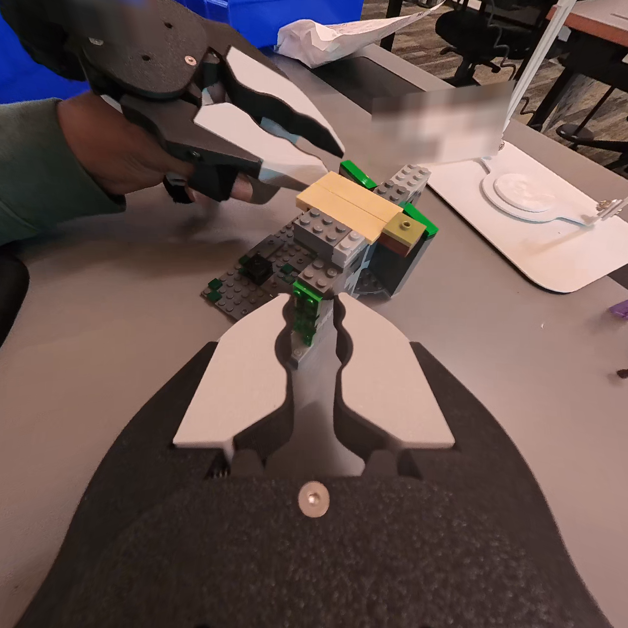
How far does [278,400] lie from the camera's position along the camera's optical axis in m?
0.07

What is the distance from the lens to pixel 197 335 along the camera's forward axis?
0.19 m

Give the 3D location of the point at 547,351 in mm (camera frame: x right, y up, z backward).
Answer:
(179, -29, -202)

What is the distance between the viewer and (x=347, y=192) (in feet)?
0.47

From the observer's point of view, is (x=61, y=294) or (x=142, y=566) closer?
(x=142, y=566)

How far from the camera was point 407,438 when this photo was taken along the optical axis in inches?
2.52

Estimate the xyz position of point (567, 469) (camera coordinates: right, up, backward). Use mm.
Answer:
(155, -95, -161)

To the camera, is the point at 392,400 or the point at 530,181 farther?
the point at 530,181

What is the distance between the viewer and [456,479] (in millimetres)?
56

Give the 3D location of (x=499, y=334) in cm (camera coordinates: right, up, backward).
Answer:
(14.6, -1.6, -20.6)

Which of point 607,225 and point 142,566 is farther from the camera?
point 607,225

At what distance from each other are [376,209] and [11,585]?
9.72 inches

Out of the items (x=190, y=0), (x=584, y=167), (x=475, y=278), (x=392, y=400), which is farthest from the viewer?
(x=190, y=0)

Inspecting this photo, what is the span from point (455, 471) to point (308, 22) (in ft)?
1.70

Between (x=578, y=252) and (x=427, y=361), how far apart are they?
11.24 inches

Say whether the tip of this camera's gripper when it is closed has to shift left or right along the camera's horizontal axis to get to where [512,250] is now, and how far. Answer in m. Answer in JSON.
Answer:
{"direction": "right", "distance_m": 0.188}

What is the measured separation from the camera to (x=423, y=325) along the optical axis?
206 millimetres

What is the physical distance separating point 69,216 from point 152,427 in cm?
22.4

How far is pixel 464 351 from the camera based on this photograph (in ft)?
0.65

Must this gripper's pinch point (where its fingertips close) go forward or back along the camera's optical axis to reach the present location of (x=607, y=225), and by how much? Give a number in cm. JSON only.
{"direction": "forward", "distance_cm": 13.5}

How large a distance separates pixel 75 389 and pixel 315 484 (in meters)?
0.19

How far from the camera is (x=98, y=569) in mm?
41

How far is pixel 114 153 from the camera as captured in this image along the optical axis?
0.17m

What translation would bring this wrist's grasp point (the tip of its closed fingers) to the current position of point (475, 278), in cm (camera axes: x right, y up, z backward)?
(14.4, 2.3, -9.0)

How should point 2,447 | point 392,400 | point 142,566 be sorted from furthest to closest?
point 2,447 → point 392,400 → point 142,566

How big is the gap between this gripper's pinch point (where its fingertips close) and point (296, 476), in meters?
0.10

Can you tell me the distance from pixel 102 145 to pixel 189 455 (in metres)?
0.20
